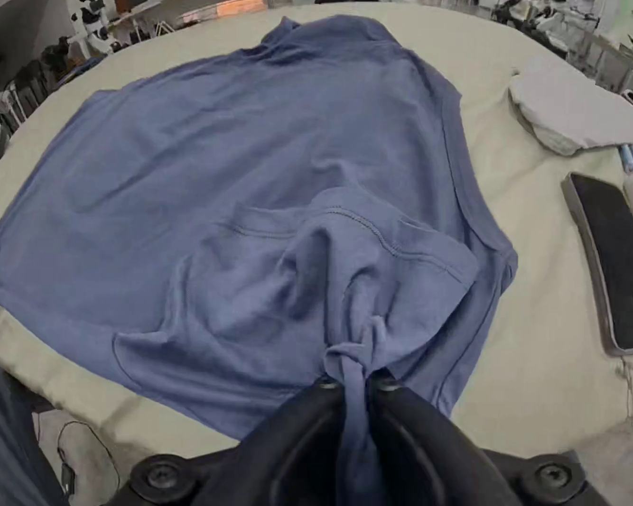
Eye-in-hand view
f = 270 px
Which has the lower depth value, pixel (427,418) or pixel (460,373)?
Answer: pixel (427,418)
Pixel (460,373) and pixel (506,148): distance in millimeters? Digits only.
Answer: 202
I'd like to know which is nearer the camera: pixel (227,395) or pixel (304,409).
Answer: pixel (304,409)
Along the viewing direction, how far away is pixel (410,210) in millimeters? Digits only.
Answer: 170
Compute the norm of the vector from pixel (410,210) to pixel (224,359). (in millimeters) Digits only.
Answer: 161
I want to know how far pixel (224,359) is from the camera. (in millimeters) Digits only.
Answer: 171
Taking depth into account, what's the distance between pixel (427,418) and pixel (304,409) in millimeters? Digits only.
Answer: 55
